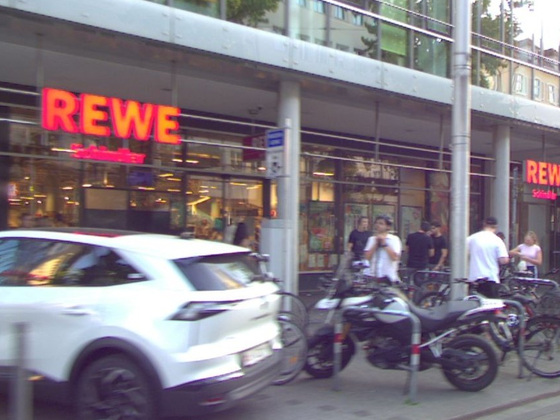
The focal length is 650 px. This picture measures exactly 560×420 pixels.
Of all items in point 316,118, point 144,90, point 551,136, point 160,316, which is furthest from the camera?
point 551,136

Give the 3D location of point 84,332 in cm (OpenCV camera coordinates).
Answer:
(-150, 90, 506)

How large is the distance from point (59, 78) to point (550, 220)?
2177 cm

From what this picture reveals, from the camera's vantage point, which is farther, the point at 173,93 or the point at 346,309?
the point at 173,93

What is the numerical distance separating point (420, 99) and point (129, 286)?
9166 mm

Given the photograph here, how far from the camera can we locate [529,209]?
829 inches

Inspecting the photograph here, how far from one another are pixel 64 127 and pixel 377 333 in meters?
5.15

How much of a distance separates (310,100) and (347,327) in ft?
21.9

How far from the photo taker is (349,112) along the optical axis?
13840 millimetres

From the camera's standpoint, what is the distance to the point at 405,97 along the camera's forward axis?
12763 mm

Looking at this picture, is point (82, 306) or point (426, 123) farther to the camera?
point (426, 123)

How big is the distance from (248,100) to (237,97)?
33 cm

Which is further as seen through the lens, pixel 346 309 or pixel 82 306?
pixel 346 309

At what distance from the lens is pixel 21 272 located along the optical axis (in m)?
5.39

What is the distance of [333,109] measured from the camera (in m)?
13.7

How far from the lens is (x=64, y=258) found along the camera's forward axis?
529cm

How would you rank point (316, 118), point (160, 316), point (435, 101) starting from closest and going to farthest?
point (160, 316) → point (435, 101) → point (316, 118)

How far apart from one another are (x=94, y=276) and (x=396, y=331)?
319cm

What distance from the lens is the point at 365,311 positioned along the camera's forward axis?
6.65 meters

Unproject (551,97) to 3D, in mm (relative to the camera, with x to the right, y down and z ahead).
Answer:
(7586, -3033, 17798)

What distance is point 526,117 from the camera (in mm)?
15006

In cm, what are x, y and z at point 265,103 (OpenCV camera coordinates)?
(-26, -206, 1313)

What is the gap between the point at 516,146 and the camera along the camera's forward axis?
18.5m
